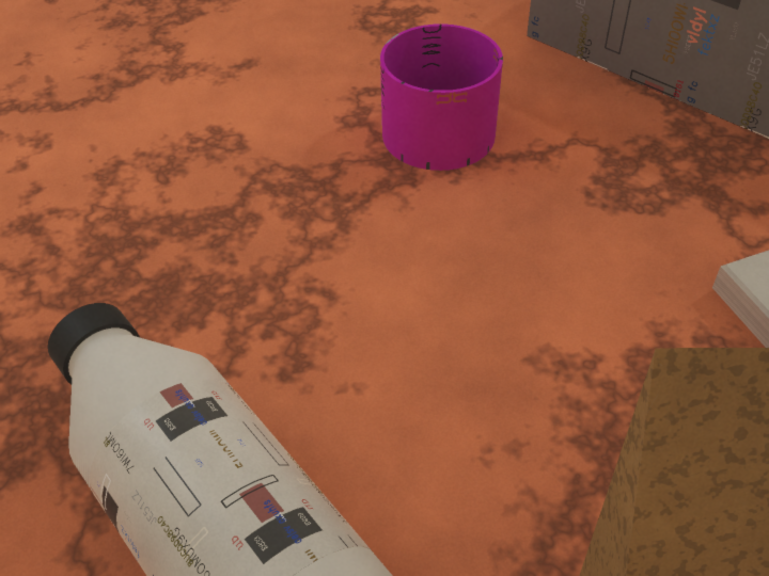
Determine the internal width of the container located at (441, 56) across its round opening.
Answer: ~5.5 cm
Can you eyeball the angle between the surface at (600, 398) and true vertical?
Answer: ~90°
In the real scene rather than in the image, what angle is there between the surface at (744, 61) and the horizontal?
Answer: ~90°
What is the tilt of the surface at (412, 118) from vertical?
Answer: ~0°
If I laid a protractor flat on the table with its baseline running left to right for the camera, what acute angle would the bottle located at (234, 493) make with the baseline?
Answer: ~51°
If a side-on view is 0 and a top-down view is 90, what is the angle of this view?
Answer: ~47°
